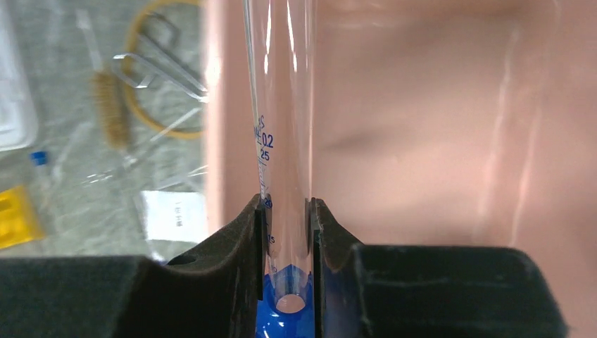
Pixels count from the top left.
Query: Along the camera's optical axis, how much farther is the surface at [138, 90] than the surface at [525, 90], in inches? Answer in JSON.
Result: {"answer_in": 3.8}
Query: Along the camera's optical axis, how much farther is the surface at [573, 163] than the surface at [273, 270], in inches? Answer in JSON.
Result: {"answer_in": 4.5}
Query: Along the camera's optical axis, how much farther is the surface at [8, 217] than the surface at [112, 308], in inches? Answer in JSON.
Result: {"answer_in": 14.6}
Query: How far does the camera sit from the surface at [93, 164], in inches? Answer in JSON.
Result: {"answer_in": 14.6}
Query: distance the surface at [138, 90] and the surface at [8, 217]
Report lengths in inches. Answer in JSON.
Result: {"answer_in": 10.5}
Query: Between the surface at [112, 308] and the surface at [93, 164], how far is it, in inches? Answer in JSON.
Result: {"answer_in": 16.3}
